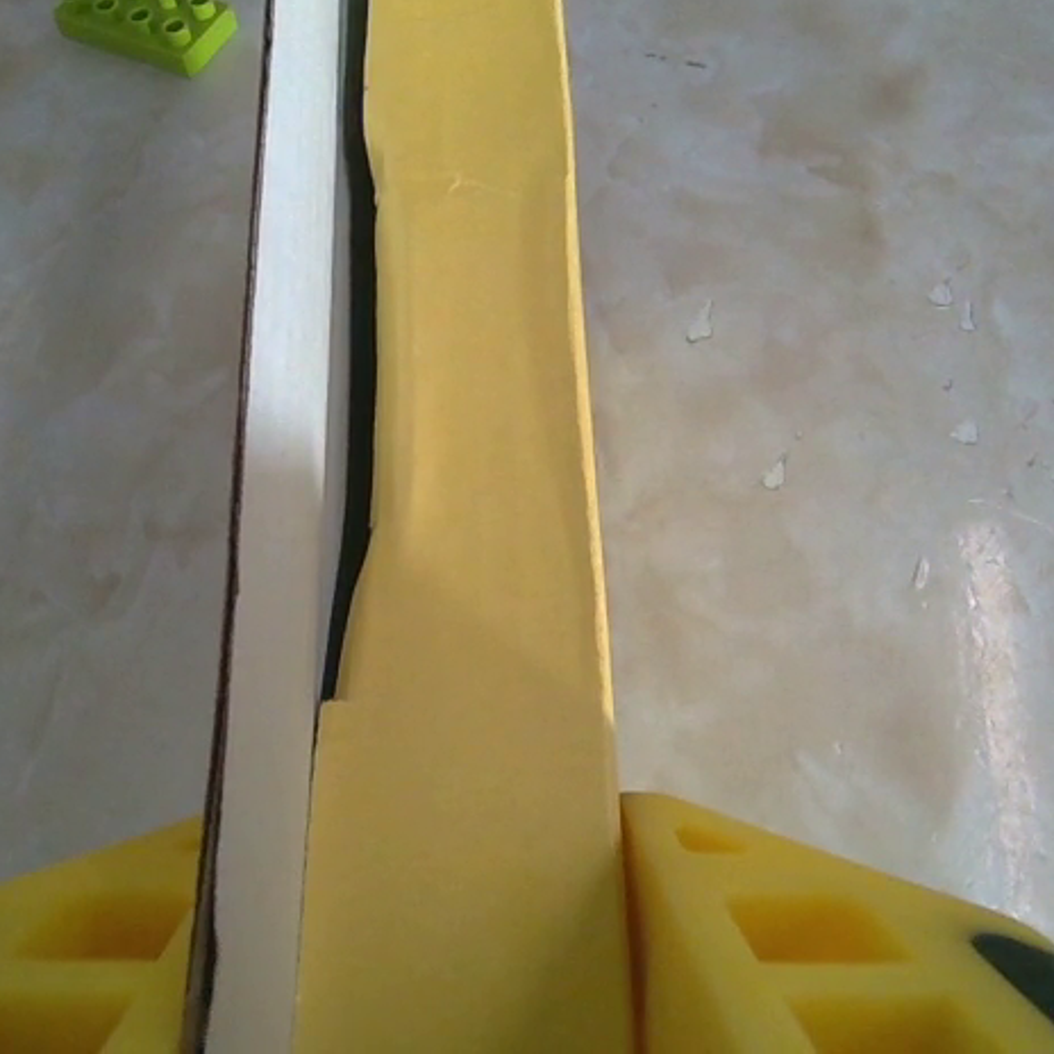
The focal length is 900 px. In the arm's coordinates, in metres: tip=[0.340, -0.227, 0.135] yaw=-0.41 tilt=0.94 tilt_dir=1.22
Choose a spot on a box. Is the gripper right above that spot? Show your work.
Box: at (469, 532)
Going straight down, the gripper lands at: (460, 842)
Error right in the image ≈ 0.002 m
Error up in the image ≈ 0.028 m
Image right, in the arm's axes = (cos(yaw), sin(yaw)) = (cos(-0.41), sin(-0.41)) = (0.917, -0.399)
Image up, in the arm's axes = (-sin(yaw), cos(yaw)) = (0.399, 0.917)
Move = error right × image right + error up × image up = 0.002 × (0.917, -0.399) + 0.028 × (0.399, 0.917) = (0.013, 0.025) m
Target = tip + move = (0.340, -0.227) + (0.013, 0.025) = (0.353, -0.202) m
Length of the move = √(0.013² + 0.025²) = 0.028 m
Lined up (within 0.02 m)? 0.028 ≥ 0.02, so no
